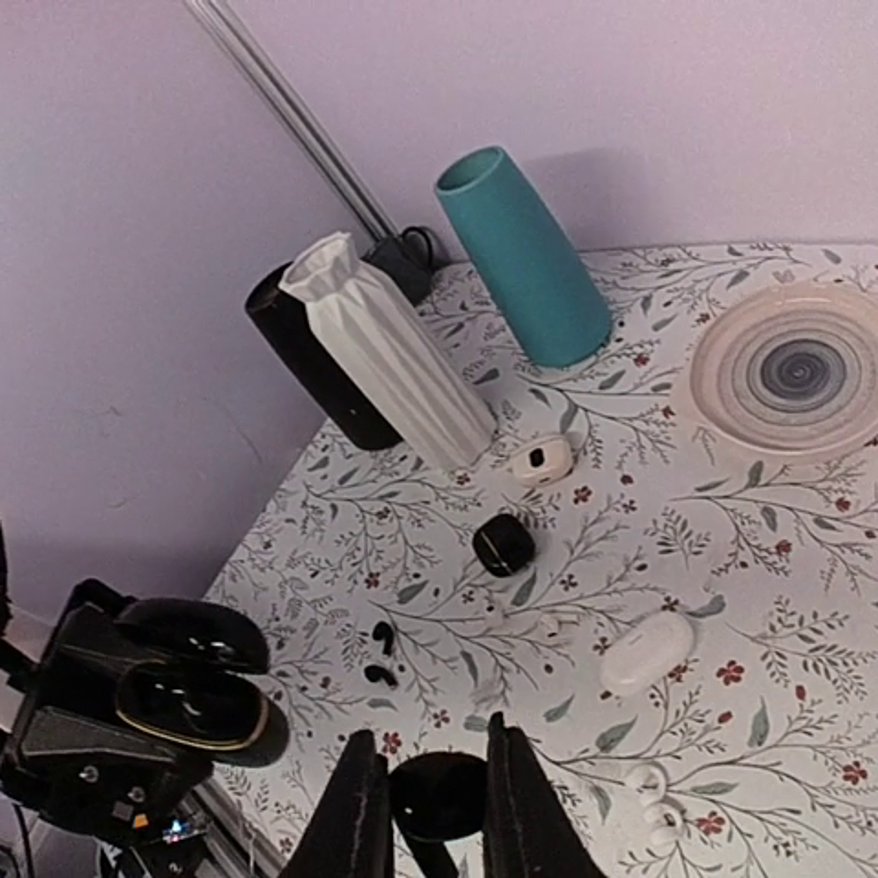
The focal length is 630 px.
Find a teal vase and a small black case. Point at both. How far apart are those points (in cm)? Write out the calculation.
Teal vase: pixel (524, 256), depth ≈ 52.0 cm
Small black case: pixel (503, 544), depth ≈ 48.3 cm
Difference across the image ≈ 24.0 cm
Depth difference = 52.0 - 48.3 = 3.7 cm
Distance = √(difference across the image² + depth difference²) = √(24.0² + 3.7²) = 24.3 cm
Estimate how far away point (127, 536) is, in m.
0.69
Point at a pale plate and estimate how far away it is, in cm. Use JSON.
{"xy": [798, 368], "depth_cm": 43.9}
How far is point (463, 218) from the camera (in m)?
0.50
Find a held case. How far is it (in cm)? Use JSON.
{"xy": [172, 705], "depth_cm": 15.9}
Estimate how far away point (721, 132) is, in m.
0.49
